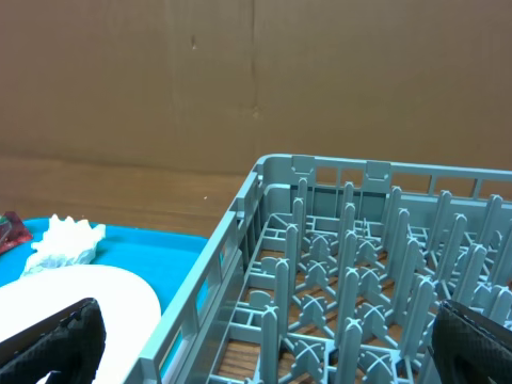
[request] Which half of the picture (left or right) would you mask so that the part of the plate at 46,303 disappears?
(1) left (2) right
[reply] 1
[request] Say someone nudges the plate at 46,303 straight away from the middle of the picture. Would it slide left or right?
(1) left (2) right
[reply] 1
